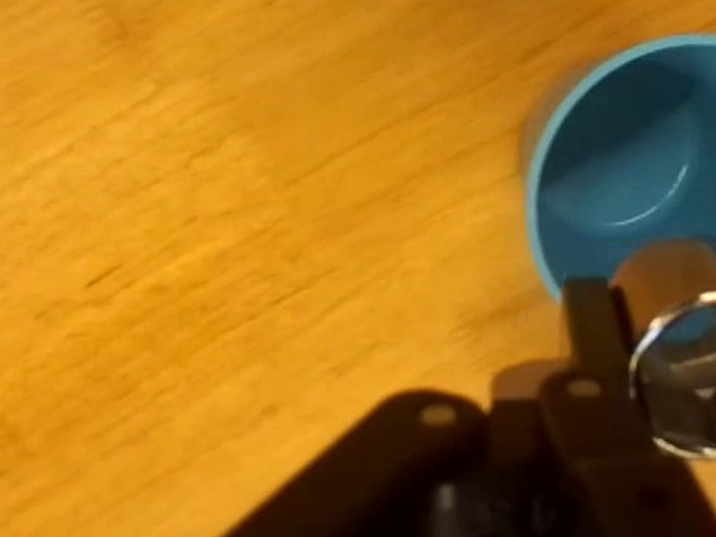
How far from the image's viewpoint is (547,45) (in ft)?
0.948

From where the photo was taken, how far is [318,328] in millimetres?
316

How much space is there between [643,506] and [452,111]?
0.704 feet

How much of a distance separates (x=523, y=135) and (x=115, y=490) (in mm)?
170

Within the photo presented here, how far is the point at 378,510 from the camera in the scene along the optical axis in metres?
0.102

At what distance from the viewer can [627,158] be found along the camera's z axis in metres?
0.296

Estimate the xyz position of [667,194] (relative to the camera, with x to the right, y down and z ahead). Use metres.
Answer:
(0.096, -0.023, 0.299)

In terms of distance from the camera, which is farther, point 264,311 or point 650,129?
point 264,311

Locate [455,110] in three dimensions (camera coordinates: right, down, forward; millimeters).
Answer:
(29, -48, 295)

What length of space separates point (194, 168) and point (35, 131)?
4.5 centimetres

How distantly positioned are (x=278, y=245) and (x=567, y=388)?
19.2cm

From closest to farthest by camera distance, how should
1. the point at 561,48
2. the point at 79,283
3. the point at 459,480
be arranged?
the point at 459,480 → the point at 561,48 → the point at 79,283

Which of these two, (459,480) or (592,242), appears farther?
(592,242)

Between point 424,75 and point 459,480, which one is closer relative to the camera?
point 459,480

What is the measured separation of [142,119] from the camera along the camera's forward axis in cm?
30.0

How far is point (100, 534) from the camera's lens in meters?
0.338

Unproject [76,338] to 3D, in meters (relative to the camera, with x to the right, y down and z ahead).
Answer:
(-0.083, 0.021, 0.320)

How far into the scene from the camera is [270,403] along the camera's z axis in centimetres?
32.4

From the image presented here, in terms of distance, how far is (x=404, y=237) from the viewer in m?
0.307

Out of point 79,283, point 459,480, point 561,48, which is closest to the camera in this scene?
point 459,480

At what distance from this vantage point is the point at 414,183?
0.302 meters

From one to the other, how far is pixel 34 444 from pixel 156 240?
77mm

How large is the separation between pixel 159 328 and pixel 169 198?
41mm
